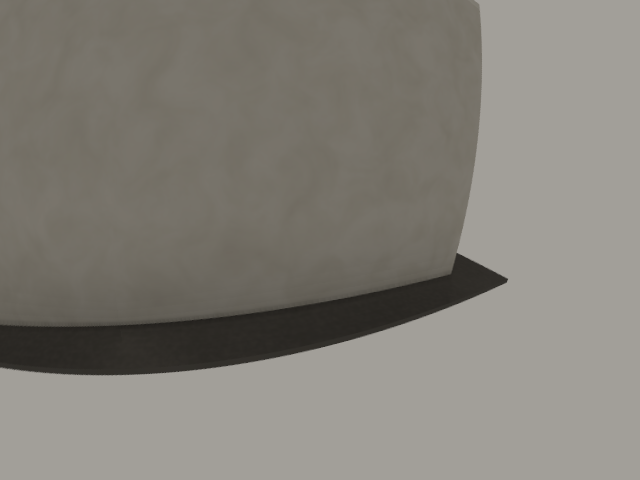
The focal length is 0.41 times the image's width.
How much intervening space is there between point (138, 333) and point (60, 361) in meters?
0.593

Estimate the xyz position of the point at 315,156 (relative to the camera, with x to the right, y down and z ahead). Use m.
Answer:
(-0.028, -0.515, 1.569)

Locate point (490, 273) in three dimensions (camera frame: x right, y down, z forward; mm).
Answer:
(2069, 406, 2718)

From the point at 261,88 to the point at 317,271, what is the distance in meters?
1.261

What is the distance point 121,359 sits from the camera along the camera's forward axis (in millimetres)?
1095

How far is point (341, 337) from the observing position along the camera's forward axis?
1.604m

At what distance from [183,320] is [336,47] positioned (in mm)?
2043

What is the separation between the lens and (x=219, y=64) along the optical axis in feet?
3.739

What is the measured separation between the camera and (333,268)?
191.8 centimetres

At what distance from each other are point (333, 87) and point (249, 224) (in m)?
1.000

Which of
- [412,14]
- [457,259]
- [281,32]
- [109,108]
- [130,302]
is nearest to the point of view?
[109,108]

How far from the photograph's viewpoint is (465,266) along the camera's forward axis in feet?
9.440

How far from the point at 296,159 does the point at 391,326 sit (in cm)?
131.9

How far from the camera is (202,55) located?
108.0 cm

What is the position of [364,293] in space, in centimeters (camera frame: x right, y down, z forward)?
(37.1, 44.6, 214.6)

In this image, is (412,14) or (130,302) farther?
(412,14)

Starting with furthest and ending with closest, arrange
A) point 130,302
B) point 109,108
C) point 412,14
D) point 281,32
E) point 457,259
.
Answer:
point 457,259 > point 412,14 > point 130,302 > point 281,32 > point 109,108

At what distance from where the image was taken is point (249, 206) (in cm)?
150.4

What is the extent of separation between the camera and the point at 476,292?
225.9 cm

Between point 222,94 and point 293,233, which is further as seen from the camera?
point 293,233

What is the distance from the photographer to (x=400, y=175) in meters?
1.893

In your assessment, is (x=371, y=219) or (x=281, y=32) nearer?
(x=281, y=32)

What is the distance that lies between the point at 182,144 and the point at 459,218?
96.87 inches
